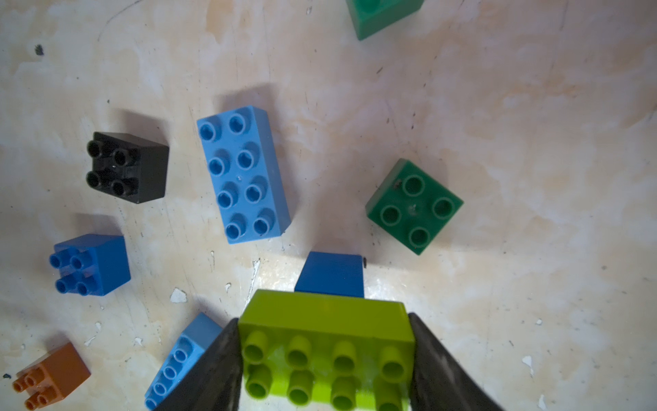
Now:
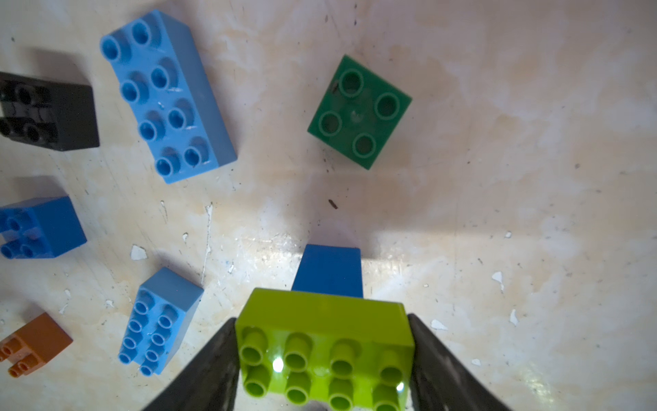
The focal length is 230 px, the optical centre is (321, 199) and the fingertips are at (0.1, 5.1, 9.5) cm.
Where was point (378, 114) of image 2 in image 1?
[434, 213]
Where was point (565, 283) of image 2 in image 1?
[593, 375]
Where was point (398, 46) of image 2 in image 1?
[448, 149]
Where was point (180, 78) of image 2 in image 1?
[261, 160]
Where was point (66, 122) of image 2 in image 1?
[146, 178]
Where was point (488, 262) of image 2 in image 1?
[519, 345]
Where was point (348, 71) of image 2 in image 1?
[412, 176]
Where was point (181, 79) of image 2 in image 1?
[261, 161]
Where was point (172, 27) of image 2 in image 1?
[259, 118]
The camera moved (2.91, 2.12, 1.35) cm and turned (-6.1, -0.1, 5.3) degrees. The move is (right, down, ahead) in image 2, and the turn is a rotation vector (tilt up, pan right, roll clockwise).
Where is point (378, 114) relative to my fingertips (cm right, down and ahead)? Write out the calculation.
Match in image 1: (434, 213)
Lens distortion: small, but non-square pixels can throw off triangulation
Estimated depth ≈ 9.1 cm
Right of the camera ≈ 2.2 cm
Down from the camera ≈ -3.1 cm
From the fingertips = (right, down, depth) − fingertips = (2.2, -3.1, 9.1) − (0.1, 5.1, 9.5) = (2.1, -8.2, -0.4) cm
Between the fingers? no
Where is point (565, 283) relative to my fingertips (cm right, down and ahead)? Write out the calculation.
Match in image 1: (593, 375)
Lens distortion: small, but non-square pixels can throw off triangulation
Estimated depth ≈ 12.4 cm
Right of the camera ≈ 13.2 cm
Down from the camera ≈ 4.3 cm
From the fingertips = (right, down, depth) − fingertips = (13.2, 4.3, 12.4) − (0.1, 5.1, 9.5) = (13.1, -0.8, 2.9) cm
Between the fingers? no
